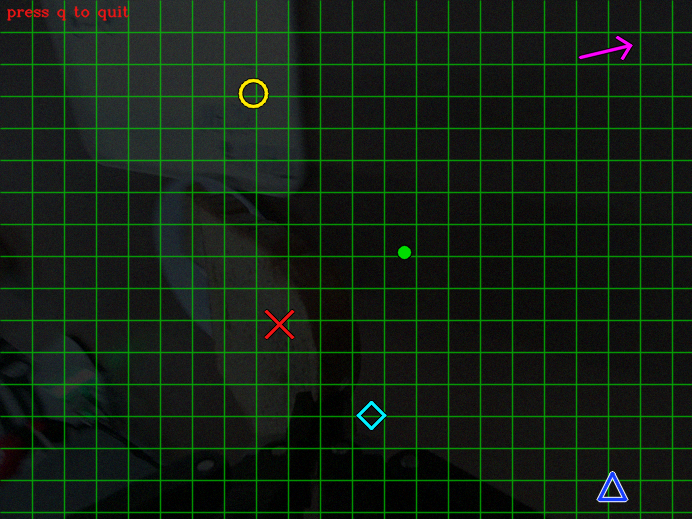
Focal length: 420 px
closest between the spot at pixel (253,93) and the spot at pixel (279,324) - the spot at pixel (279,324)
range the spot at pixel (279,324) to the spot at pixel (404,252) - 9 in
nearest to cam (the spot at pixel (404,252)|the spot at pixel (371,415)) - the spot at pixel (404,252)
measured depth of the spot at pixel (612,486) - 14 in
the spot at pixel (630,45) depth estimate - 9 in
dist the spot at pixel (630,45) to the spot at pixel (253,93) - 12 in
